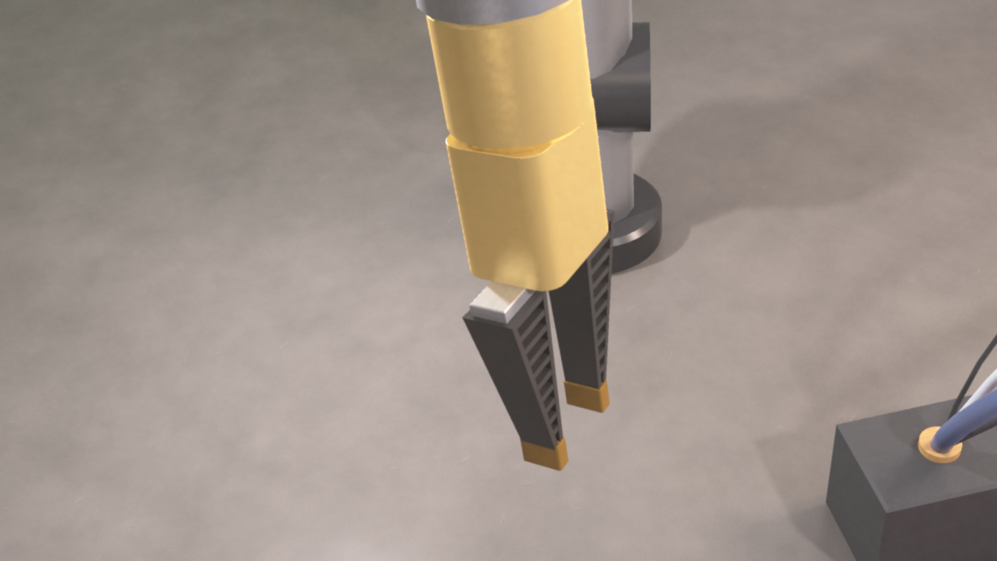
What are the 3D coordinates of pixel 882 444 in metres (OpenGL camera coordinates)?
(0.228, -0.098, -0.763)

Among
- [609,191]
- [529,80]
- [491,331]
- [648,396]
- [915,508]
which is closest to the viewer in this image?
[529,80]

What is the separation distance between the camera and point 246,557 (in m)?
0.834

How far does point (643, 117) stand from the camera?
0.928 metres

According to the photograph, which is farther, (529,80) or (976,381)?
(976,381)

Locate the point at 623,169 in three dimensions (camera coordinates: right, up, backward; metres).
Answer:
(0.096, 0.085, -0.981)

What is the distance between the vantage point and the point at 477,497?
0.857 metres

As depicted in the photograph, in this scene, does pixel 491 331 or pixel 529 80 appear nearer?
pixel 529 80

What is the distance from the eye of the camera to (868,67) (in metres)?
1.210

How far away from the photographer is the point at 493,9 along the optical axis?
437mm

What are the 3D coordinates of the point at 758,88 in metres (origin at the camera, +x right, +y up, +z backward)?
(0.243, 0.179, -1.197)

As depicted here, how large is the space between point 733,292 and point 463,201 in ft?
1.737

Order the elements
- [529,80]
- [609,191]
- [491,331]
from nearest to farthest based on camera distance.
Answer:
1. [529,80]
2. [491,331]
3. [609,191]

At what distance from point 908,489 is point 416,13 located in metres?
0.804

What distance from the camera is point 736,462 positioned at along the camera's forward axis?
86.2 cm

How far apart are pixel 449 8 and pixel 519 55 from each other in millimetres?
29

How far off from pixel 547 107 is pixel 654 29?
33.92 inches

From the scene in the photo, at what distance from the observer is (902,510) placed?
0.729 metres

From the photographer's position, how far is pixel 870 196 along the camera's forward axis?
3.491 feet

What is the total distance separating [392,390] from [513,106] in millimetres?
505

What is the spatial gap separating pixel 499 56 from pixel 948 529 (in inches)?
18.04

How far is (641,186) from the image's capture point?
104.2 cm

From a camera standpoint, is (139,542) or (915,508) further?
(139,542)
